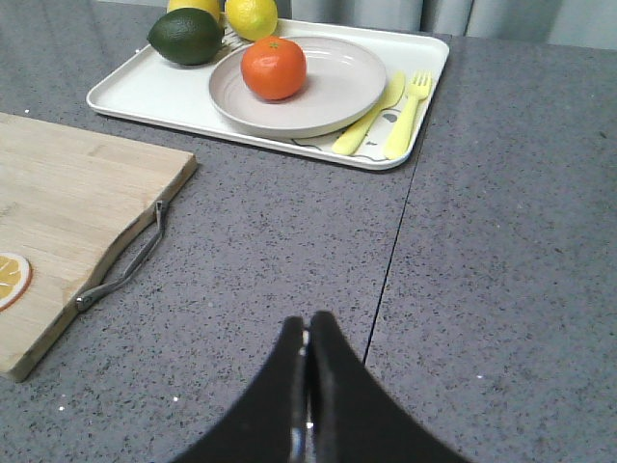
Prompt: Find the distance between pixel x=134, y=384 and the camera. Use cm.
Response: The camera is 31.8 centimetres from pixel x=134, y=384.

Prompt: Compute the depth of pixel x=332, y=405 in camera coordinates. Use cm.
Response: Pixel x=332, y=405 sits about 7.5 centimetres away.

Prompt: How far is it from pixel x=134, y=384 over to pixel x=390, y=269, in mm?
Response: Estimated: 202 millimetres.

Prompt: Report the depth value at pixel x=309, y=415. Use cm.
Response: Depth: 10.5 centimetres.

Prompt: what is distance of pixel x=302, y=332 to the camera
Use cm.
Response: Looks like 10.2 centimetres.

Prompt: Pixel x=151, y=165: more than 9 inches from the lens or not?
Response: Yes

